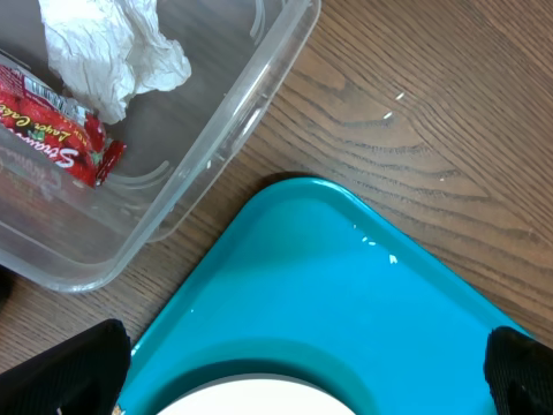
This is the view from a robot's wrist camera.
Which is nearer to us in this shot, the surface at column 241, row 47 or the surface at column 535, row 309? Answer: It looks like the surface at column 241, row 47 is nearer.
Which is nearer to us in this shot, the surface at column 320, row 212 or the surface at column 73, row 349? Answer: It looks like the surface at column 73, row 349 is nearer.
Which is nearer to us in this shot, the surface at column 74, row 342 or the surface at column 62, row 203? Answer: It looks like the surface at column 74, row 342 is nearer.
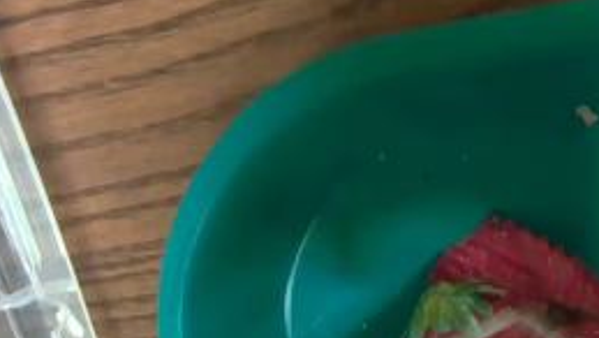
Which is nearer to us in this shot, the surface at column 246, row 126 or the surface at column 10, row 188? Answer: It looks like the surface at column 246, row 126 is nearer.
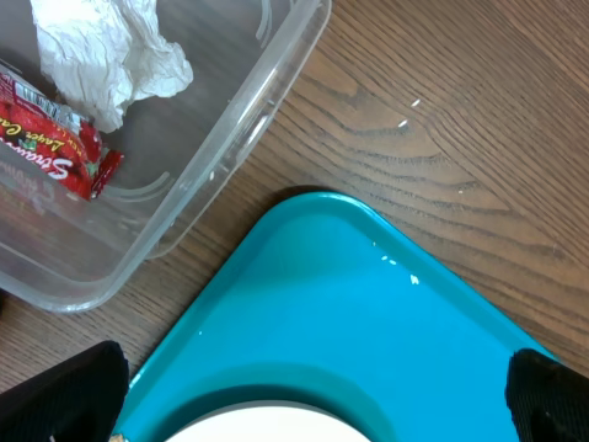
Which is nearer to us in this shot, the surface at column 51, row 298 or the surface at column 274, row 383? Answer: It looks like the surface at column 51, row 298 is nearer.
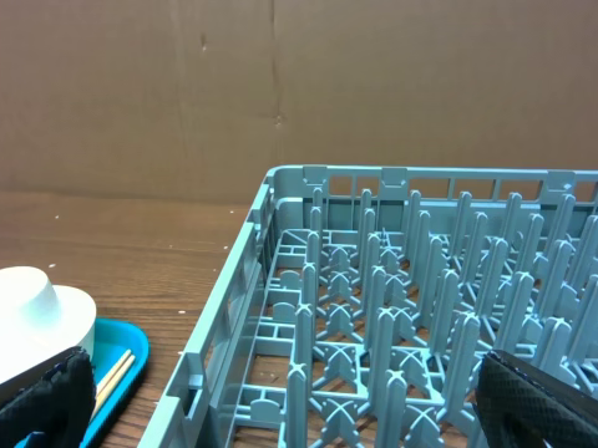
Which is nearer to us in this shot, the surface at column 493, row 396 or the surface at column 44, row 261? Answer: It looks like the surface at column 493, row 396 is nearer.
